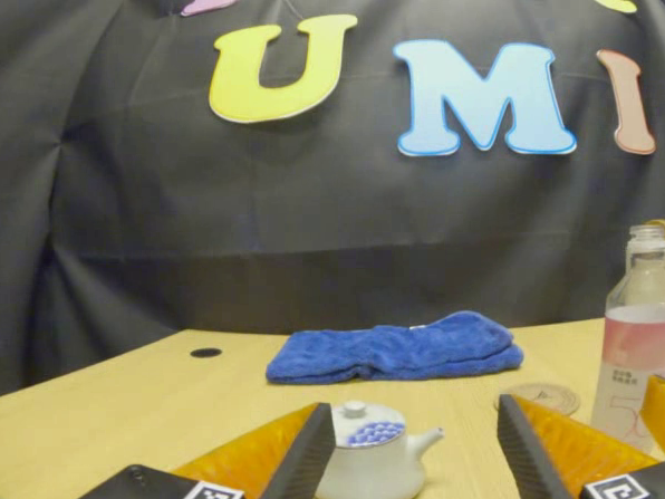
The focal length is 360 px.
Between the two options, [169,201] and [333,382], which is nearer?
[333,382]

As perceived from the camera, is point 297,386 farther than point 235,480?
Yes

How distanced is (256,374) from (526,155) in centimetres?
67.7

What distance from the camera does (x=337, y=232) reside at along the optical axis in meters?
0.691

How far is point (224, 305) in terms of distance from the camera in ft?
2.415

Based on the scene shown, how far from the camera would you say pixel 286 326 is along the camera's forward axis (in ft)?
2.354

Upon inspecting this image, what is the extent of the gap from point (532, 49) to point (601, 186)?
40.2 centimetres

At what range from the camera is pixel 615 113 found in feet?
1.861

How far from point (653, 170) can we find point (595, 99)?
0.237 m

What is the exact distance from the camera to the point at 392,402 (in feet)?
1.226

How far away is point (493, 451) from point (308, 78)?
0.791 m

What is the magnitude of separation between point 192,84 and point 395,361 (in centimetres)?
81.3

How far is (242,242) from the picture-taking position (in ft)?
2.370

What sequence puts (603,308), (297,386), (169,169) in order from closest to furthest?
(297,386) < (603,308) < (169,169)

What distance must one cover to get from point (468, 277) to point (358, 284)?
214 mm

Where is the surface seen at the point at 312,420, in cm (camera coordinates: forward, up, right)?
(12.6, -7.5, -1.1)

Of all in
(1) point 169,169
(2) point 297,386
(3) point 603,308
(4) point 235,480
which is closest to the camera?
(4) point 235,480

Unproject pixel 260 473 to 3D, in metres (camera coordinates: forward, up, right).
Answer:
(0.085, -0.074, -0.026)

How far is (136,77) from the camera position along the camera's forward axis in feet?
2.546

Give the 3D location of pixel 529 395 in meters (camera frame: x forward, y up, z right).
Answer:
(0.318, -0.186, 0.208)

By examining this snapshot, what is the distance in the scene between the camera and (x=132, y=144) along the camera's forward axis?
758 mm

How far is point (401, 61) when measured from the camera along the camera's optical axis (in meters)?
0.668

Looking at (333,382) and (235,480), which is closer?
(235,480)
